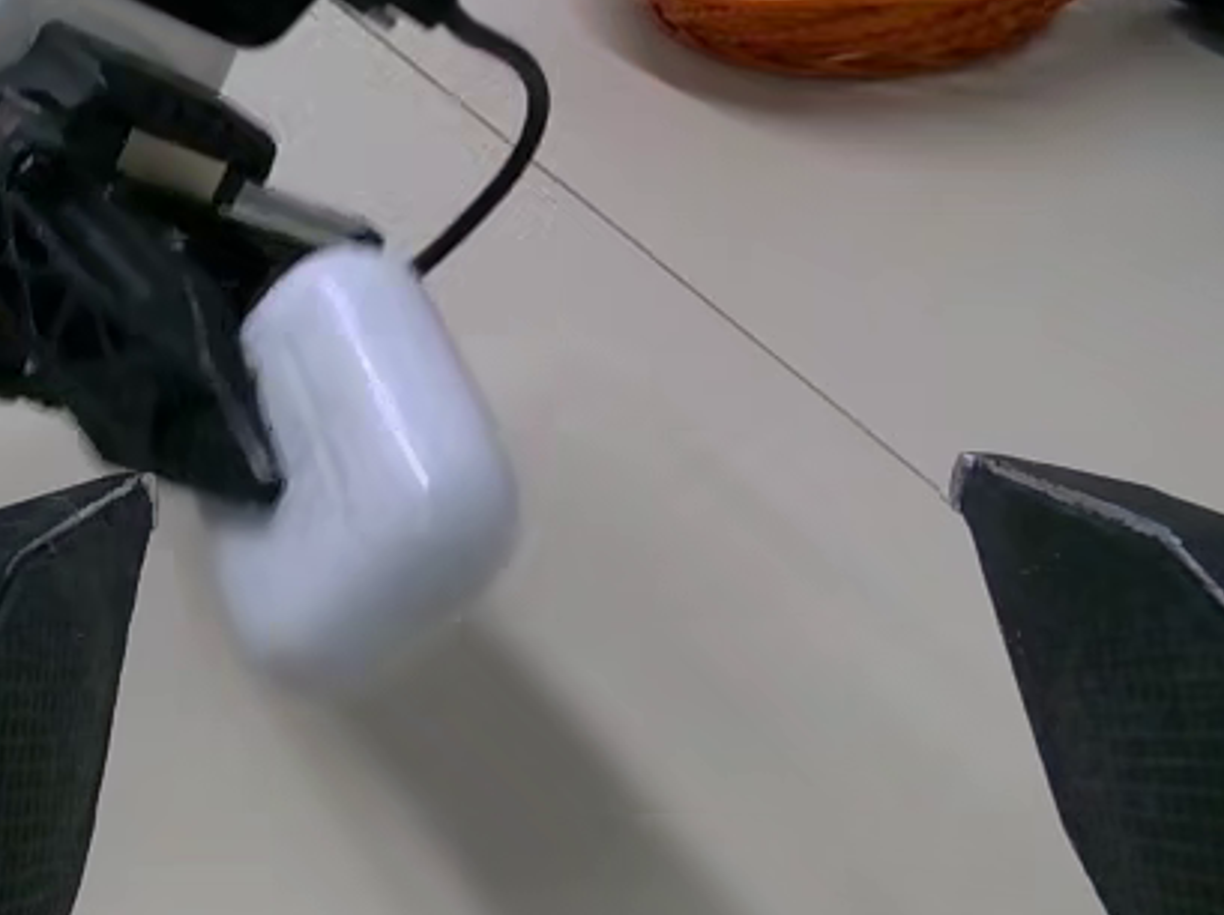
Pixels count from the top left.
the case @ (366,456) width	37 mm
